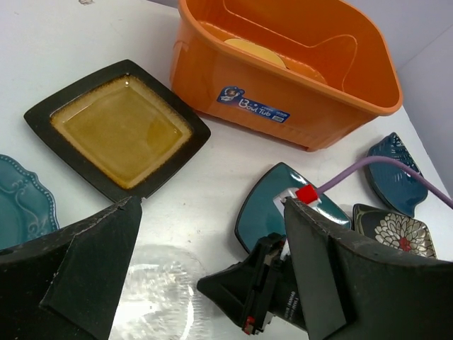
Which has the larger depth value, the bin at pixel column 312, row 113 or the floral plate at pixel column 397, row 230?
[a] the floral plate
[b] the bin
a
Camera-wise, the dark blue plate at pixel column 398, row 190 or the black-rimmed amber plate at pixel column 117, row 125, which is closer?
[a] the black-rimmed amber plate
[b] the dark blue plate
a
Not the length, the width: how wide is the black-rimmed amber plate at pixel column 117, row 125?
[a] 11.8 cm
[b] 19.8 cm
b
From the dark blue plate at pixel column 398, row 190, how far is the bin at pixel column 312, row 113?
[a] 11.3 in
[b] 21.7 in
a
